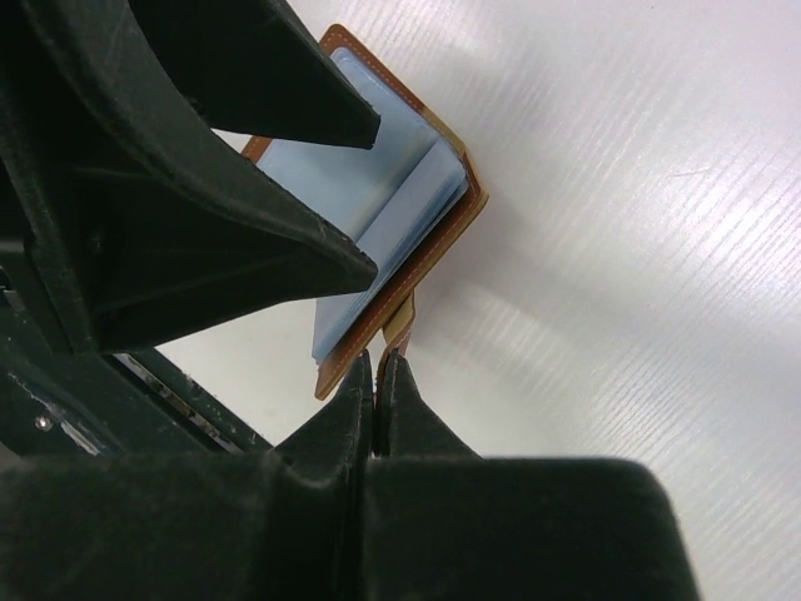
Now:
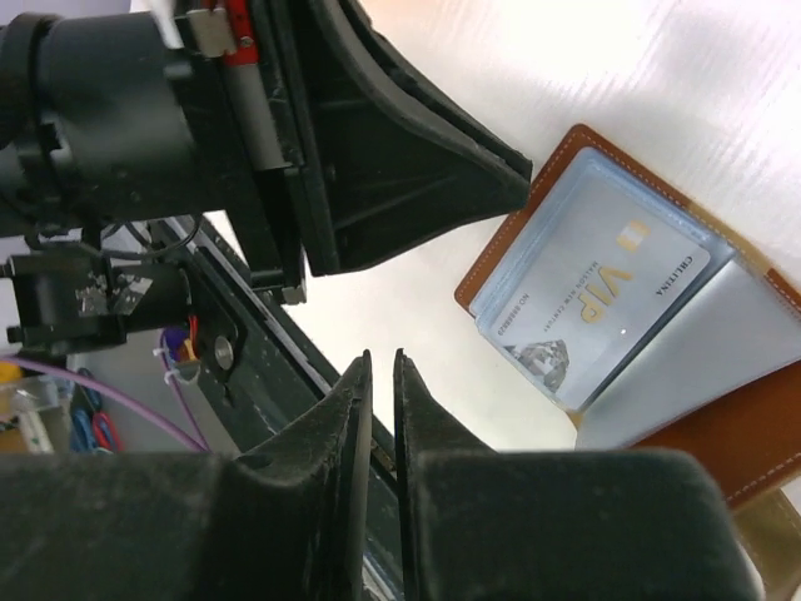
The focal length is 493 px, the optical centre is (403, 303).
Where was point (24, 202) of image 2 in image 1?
out of view
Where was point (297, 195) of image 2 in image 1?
moved
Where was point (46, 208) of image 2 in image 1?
moved
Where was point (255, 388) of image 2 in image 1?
[8, 352]
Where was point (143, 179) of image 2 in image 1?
out of view
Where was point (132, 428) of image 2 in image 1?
out of view
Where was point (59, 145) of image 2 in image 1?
out of view
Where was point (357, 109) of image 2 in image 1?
moved
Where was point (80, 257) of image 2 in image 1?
out of view
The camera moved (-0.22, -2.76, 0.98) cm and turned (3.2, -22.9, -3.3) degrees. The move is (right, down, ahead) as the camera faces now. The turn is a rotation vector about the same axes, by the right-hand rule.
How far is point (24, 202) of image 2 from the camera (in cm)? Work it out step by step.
Match in image 1: out of view, so can't triangulate
Depth by eye: about 13.2 cm
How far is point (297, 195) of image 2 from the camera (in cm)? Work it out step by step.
Match in image 1: it moved, so can't triangulate
Depth by eye: about 14.3 cm
